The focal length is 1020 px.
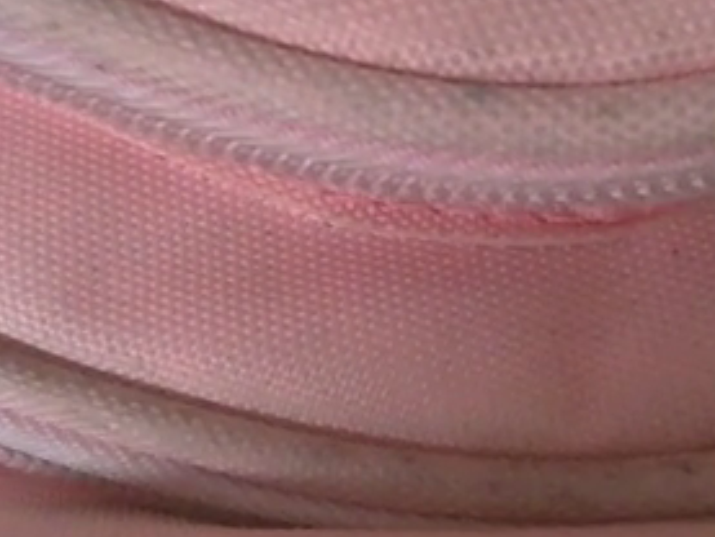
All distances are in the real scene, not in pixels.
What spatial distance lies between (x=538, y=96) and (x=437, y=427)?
0.084 feet

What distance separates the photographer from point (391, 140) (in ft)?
0.224

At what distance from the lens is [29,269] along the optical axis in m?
0.076

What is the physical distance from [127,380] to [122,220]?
12 mm

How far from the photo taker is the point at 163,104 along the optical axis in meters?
0.071

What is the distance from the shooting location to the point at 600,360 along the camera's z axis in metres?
0.075

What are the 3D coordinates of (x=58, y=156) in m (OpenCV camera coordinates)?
(-0.021, -0.008, 0.076)

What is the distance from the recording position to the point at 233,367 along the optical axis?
0.076 meters

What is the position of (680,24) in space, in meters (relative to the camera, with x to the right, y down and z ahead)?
(0.022, -0.016, 0.066)

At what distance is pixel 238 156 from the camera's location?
0.072 metres

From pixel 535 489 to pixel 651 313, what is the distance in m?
0.016

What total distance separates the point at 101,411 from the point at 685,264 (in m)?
0.044

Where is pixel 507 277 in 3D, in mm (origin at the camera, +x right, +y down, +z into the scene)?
(11, 1, 76)

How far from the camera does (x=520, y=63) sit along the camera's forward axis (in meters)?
0.067

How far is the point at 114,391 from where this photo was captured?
7.6 cm

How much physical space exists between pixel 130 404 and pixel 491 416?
0.026 meters

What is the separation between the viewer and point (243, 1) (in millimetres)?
69
